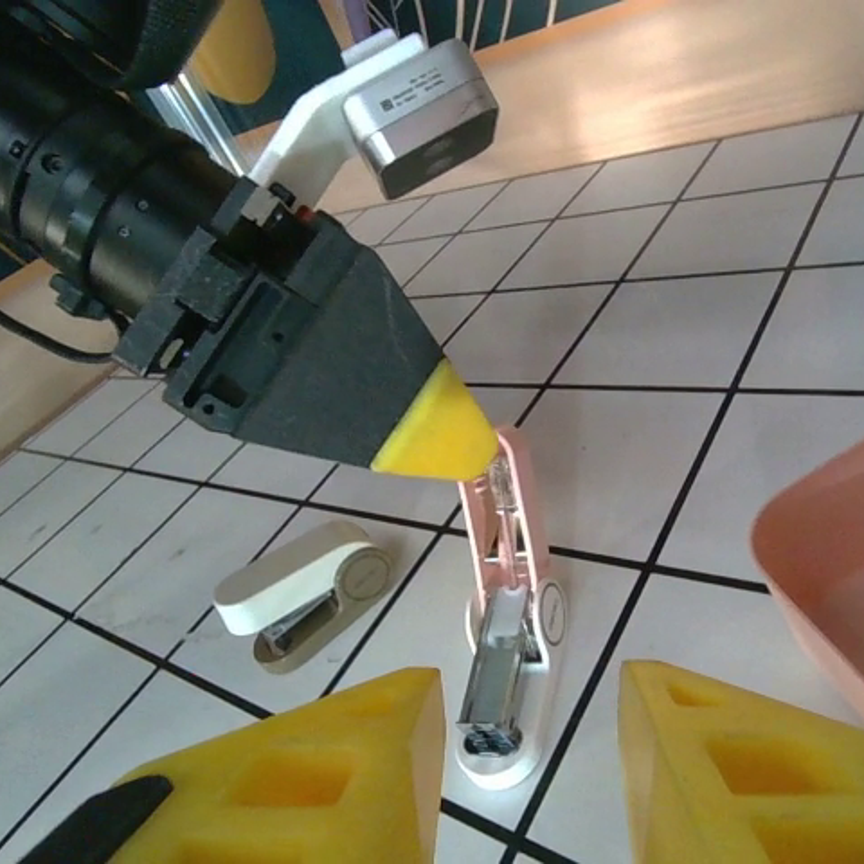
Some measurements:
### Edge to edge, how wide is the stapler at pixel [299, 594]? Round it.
Around 6 centimetres, I'd say.

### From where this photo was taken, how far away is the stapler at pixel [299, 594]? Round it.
28 centimetres, roughly.

